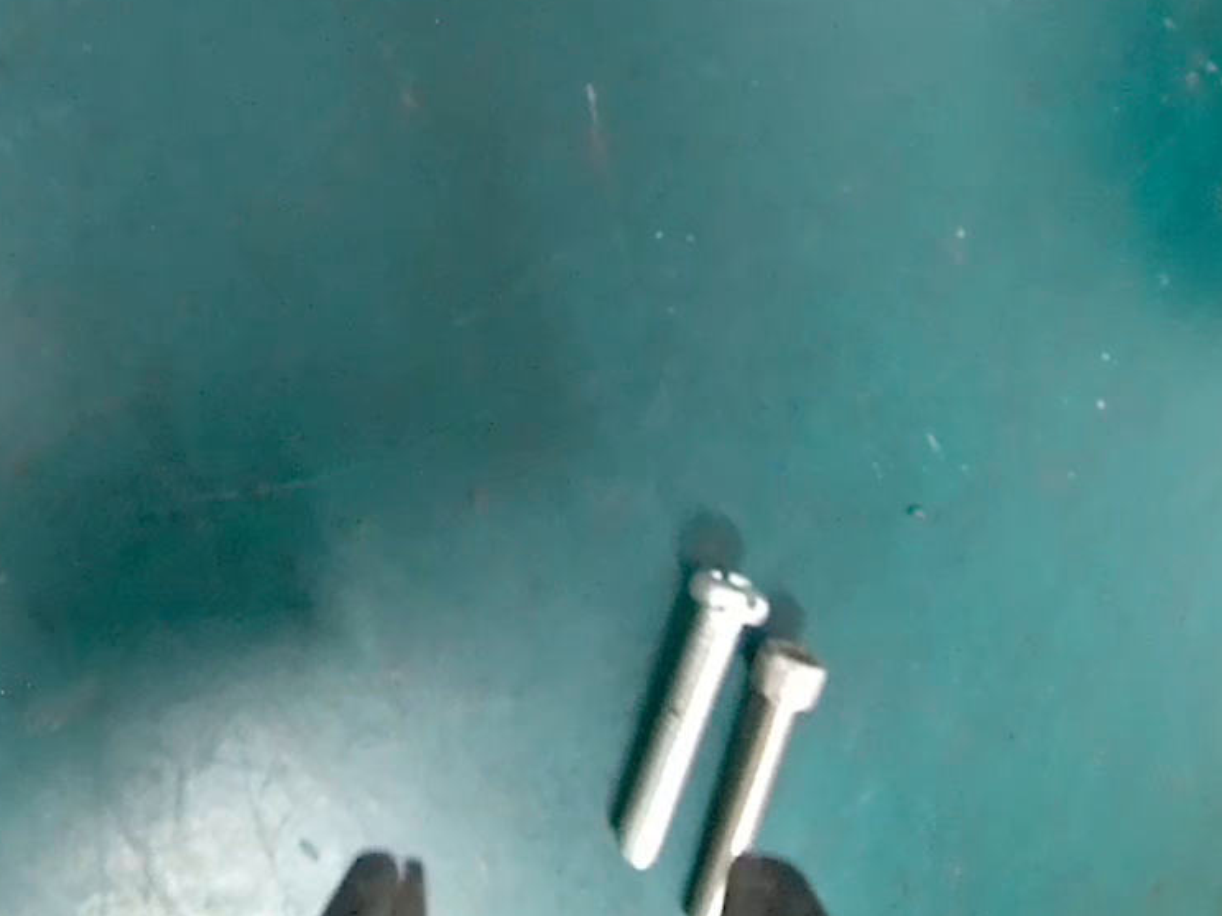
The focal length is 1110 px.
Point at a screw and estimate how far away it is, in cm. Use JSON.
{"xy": [731, 607], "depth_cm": 12.7}
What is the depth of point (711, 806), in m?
0.13
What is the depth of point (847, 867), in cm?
14.4
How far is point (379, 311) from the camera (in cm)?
11.0
